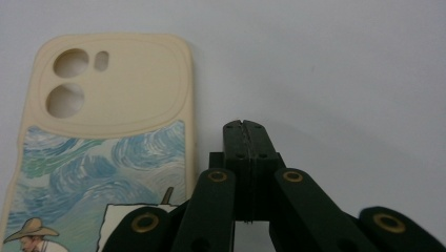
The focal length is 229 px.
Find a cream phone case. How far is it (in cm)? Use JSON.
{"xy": [99, 130], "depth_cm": 10.8}
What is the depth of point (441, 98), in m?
0.136
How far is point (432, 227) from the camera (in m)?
0.113
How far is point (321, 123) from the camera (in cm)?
12.8
